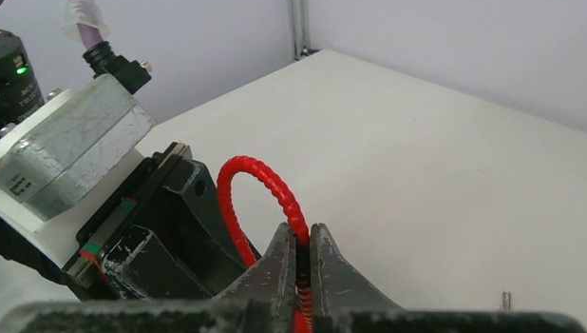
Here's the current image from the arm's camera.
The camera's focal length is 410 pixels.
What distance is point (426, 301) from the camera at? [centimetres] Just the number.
37.7

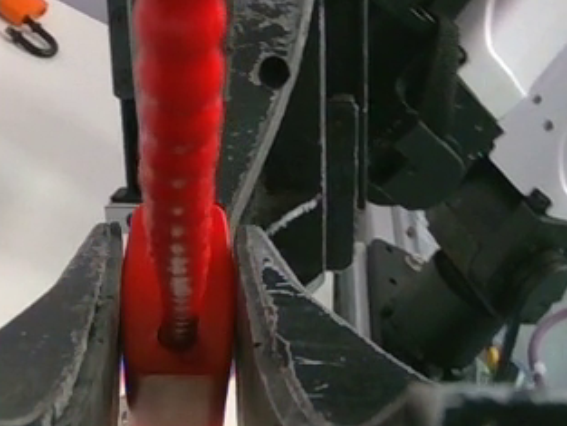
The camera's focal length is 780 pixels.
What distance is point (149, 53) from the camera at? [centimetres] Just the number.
7.4

